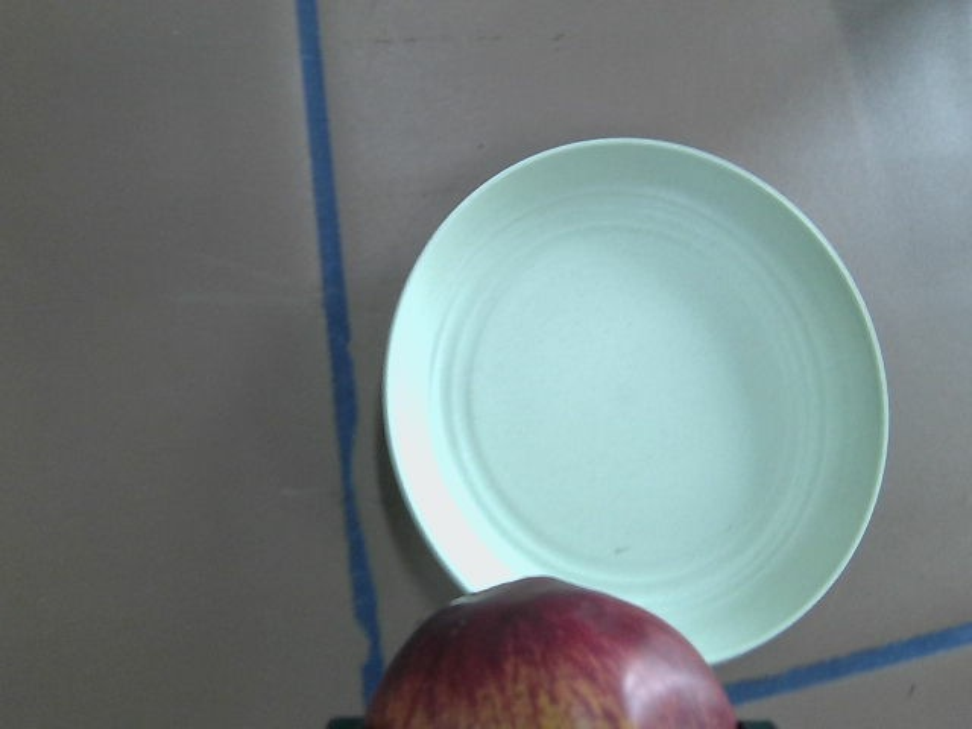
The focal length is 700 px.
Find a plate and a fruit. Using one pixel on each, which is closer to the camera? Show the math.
Plate: pixel (638, 394), depth ≈ 32.7 cm
Fruit: pixel (555, 661), depth ≈ 13.9 cm
Compare the depths: 13.9 < 32.7
Closer to the camera: fruit
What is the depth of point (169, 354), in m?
0.30
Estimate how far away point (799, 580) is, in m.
0.30
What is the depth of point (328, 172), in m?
0.33
